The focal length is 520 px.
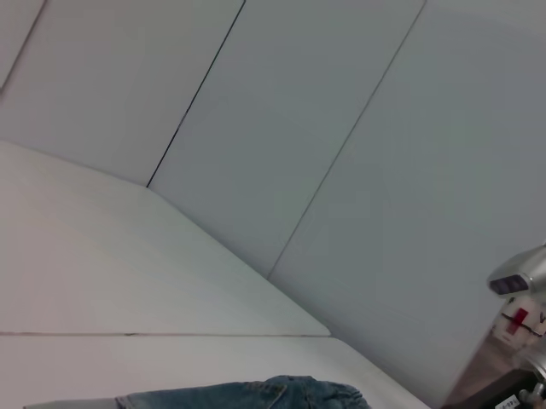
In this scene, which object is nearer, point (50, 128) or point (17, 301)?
point (17, 301)

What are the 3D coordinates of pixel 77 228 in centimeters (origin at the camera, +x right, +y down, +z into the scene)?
(-26.2, 2.9, 72.1)

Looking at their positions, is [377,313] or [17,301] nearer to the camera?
[17,301]

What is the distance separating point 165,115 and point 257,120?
217 millimetres

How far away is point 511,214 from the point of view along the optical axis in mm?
847

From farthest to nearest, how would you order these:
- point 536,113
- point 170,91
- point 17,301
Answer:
1. point 170,91
2. point 536,113
3. point 17,301

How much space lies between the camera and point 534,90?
861 millimetres

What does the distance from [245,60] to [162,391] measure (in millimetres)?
875

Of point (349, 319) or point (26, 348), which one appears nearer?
point (26, 348)

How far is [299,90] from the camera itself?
1.087 metres

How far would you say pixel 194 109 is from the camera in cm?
122.4

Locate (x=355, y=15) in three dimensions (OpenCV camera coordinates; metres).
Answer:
(0.176, -0.385, 1.049)

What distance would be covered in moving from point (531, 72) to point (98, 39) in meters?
0.769

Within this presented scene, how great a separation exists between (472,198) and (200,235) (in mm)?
524

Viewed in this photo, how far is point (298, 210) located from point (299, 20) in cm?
41.1

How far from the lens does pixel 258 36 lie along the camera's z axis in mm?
1164

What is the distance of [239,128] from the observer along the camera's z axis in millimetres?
1150

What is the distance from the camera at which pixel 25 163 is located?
2.935 ft

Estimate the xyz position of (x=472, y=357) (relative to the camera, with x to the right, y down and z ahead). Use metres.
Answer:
(0.330, 0.243, 0.847)

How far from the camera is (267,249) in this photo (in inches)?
41.83

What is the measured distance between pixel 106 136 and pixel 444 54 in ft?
2.258

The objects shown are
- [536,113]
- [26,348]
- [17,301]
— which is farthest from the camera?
[536,113]

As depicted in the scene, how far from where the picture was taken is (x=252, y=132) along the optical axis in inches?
44.54
